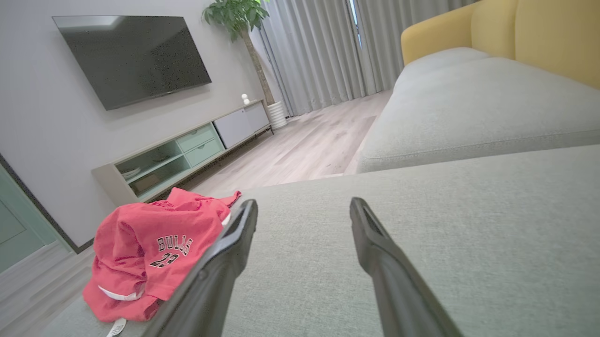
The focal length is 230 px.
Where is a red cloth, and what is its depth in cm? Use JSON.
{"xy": [155, 237], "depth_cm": 35.5}
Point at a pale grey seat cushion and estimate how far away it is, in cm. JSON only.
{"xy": [480, 106], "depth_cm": 55.3}
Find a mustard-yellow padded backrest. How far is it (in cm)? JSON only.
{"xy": [492, 20], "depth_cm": 130.9}
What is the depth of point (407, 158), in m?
0.546
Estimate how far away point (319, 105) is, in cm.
381.6
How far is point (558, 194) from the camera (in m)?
0.223
